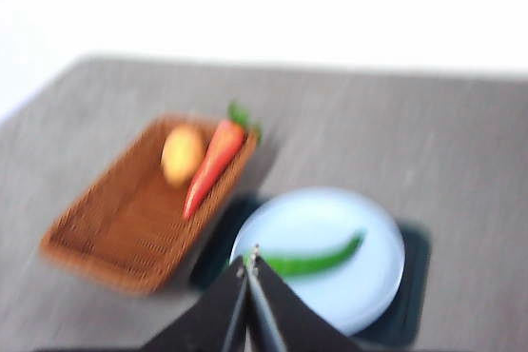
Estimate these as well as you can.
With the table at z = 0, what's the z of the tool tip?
The tips are 33.5cm up.
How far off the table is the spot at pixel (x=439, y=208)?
Its height is 0.0cm.
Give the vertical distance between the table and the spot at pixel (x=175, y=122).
Its height is 6.9cm.
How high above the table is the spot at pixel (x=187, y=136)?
Its height is 7.5cm.
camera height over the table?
It's 44.1cm up.
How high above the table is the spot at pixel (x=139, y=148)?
Its height is 6.0cm.
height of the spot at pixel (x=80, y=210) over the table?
Its height is 5.7cm.
